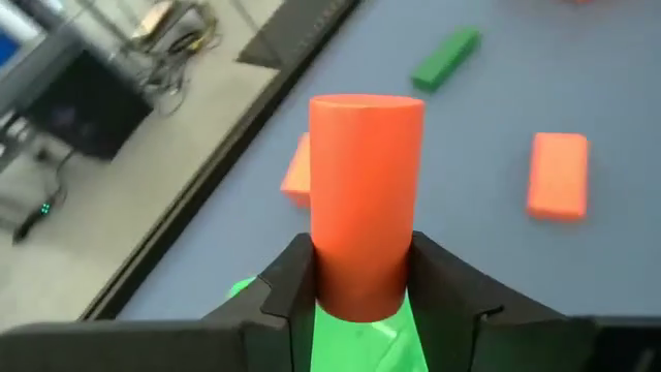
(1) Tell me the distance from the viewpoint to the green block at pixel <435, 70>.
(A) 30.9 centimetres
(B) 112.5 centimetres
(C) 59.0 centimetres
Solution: A
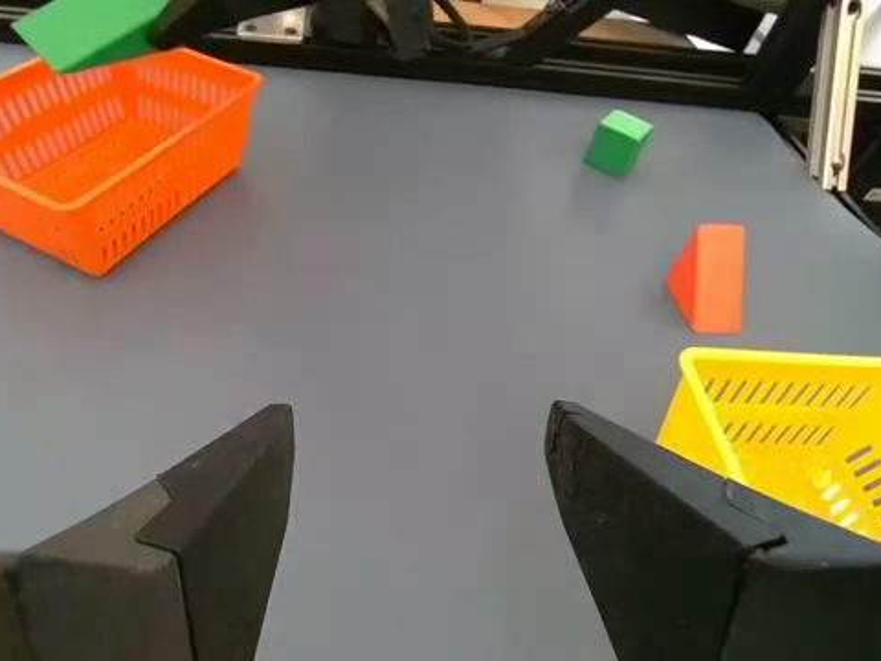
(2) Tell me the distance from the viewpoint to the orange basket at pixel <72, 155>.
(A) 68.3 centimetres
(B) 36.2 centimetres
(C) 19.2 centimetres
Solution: B
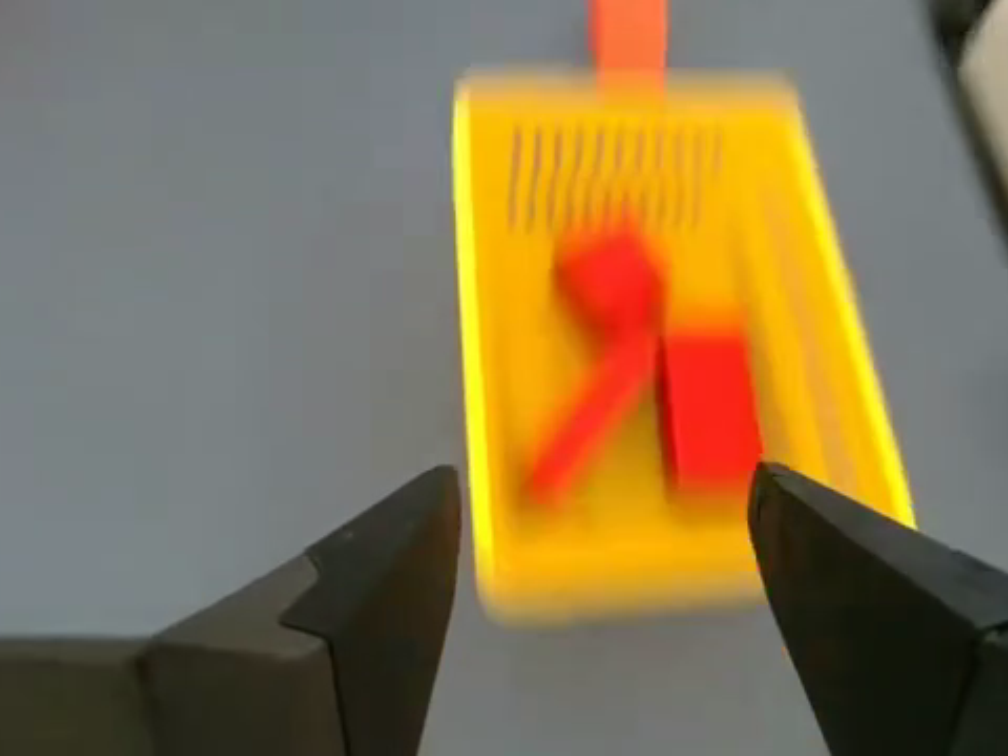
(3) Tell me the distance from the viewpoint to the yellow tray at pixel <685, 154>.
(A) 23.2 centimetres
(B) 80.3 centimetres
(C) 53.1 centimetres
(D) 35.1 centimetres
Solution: A
